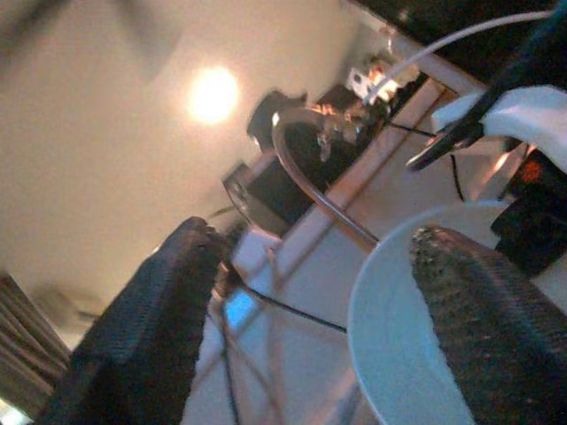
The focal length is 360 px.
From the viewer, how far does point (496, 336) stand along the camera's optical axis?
2.71 inches

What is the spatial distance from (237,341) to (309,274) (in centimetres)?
14.2

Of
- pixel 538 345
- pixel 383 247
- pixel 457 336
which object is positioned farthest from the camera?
pixel 383 247

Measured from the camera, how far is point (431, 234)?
9.9cm

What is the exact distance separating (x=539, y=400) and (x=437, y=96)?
0.712m

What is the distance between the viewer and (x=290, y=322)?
51.9 centimetres

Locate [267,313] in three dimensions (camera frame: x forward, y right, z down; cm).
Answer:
(52.1, -2.5, 14.8)

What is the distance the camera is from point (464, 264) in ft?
0.265

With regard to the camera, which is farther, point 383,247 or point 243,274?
point 243,274

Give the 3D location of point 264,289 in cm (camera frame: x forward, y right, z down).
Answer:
(52.3, -3.0, 11.2)

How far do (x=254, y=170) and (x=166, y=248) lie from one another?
2.131ft

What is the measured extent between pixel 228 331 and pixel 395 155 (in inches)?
15.96

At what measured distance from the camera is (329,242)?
564 mm

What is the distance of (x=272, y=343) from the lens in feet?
1.667

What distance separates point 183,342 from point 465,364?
0.062 meters

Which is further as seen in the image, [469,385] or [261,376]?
[261,376]

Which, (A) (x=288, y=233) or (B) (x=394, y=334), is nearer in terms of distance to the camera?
(B) (x=394, y=334)

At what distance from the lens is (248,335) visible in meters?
0.509

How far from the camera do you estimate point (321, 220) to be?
22.19 inches

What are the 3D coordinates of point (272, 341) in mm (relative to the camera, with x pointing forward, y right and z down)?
(509, -18, 184)

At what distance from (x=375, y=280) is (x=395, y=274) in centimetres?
1.5

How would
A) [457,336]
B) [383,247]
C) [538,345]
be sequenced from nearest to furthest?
[538,345] < [457,336] < [383,247]

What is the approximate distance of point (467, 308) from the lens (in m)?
0.078
